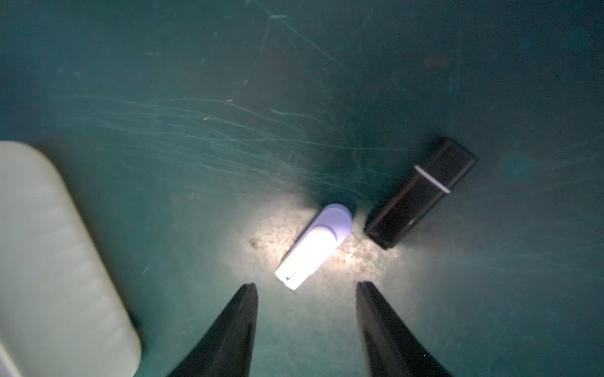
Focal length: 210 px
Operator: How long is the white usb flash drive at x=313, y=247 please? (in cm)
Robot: About 6.2 cm.
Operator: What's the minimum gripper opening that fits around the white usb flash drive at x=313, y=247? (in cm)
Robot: Something like 2.0 cm.
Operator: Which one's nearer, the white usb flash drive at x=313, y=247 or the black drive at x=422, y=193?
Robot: The black drive sits closer.
